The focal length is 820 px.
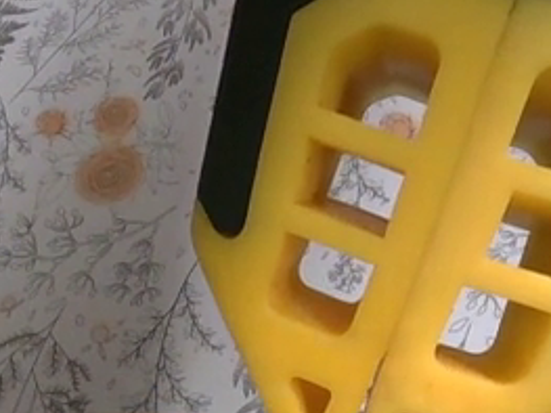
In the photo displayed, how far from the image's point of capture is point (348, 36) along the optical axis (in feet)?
0.279

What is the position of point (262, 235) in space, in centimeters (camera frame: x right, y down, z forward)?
(-0.1, 0.3, 9.3)

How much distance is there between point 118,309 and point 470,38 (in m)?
0.353

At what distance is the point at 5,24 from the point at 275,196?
49.2 centimetres

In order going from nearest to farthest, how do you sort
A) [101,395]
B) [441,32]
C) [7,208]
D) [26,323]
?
1. [441,32]
2. [101,395]
3. [26,323]
4. [7,208]

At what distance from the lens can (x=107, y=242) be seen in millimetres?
436

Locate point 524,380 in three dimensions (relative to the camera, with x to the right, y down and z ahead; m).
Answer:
(0.028, 0.020, 0.091)

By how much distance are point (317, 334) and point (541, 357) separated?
2.5 cm

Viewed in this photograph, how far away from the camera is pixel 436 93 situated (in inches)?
3.31

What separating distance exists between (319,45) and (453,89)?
15 millimetres

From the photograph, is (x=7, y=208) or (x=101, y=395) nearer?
(x=101, y=395)

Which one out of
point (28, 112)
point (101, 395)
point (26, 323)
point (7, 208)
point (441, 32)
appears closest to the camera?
point (441, 32)

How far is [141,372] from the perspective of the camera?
1.292 ft

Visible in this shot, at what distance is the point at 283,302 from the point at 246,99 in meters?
0.025

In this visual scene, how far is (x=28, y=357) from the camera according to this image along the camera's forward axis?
1.329ft

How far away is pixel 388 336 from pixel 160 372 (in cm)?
31.6

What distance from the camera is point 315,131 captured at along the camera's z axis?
0.088 meters

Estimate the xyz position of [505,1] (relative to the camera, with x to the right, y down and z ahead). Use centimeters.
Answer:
(2.3, -2.0, 8.1)

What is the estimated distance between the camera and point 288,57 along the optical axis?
0.087 metres

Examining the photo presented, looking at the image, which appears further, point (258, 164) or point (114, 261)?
point (114, 261)

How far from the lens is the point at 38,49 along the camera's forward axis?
51.9 centimetres

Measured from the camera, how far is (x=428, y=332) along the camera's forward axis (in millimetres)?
90

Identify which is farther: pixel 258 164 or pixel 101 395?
pixel 101 395
